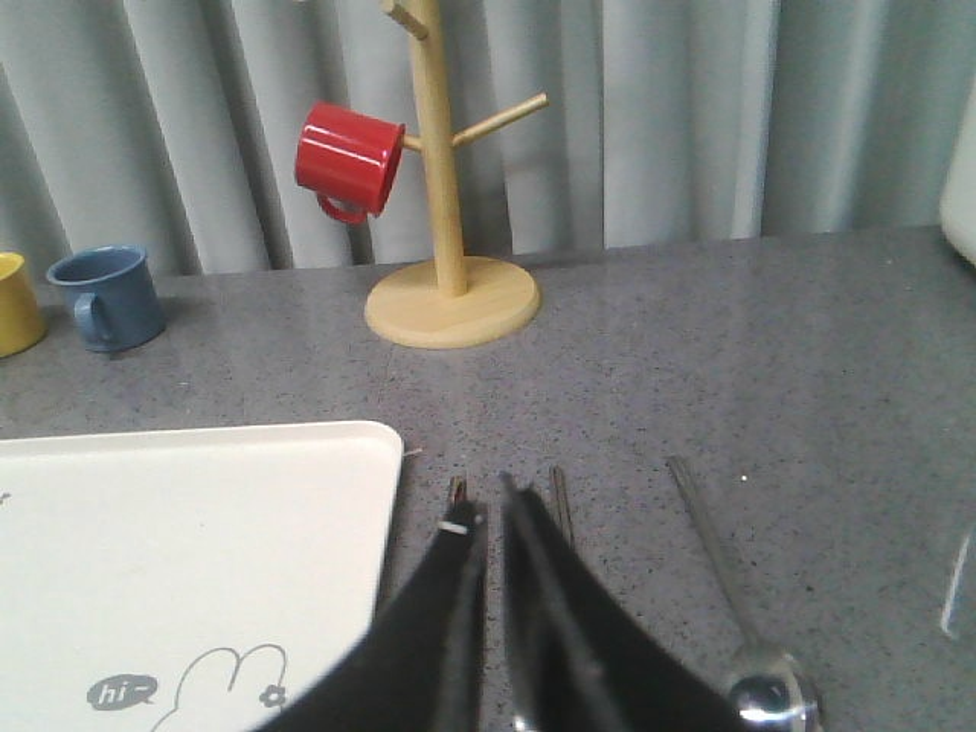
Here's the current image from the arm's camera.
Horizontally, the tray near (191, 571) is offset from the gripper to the left.
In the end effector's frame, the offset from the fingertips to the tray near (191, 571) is 159 mm left, 180 mm down and 235 mm forward.
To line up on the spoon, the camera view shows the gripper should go down.
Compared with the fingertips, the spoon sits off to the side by 116 mm right.
